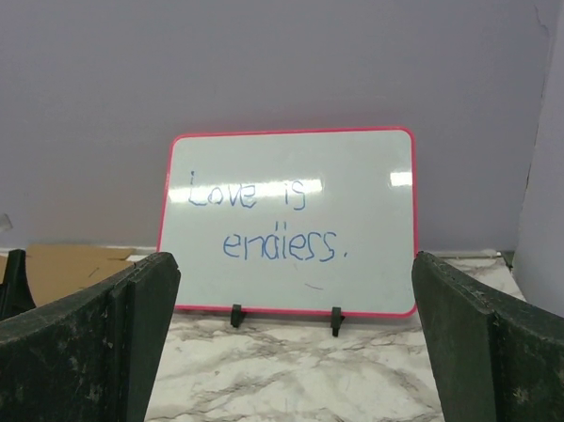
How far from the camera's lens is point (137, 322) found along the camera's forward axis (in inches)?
4.62

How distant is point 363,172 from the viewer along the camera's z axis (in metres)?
0.64

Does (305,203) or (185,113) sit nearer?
(305,203)

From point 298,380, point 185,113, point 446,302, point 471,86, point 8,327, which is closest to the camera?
point 8,327

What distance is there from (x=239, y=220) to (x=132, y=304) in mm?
556

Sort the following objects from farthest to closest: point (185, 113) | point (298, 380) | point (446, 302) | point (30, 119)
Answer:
1. point (30, 119)
2. point (185, 113)
3. point (298, 380)
4. point (446, 302)

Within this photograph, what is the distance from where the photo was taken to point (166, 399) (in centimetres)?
52.6

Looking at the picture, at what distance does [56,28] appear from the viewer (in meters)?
0.69

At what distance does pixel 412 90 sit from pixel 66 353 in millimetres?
664

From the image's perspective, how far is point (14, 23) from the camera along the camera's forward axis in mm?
702

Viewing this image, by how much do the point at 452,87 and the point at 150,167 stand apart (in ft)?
1.84

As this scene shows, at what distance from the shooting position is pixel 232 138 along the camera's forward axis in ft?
2.32

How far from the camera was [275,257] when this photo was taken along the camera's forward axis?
2.104ft

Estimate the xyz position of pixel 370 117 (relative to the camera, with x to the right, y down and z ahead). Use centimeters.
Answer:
(15.1, -15.8, 68.5)

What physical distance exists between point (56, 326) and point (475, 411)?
9.2 centimetres

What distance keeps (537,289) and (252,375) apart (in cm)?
49.9

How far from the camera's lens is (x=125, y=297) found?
11.1 centimetres

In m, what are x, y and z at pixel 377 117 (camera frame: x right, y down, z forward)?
(0.162, -0.158, 0.683)

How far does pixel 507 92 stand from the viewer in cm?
63.1

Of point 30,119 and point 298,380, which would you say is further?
point 30,119

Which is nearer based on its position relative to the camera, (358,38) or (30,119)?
(358,38)

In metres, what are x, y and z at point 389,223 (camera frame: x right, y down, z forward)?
(0.164, 0.019, 0.613)

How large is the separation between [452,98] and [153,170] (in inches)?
21.85
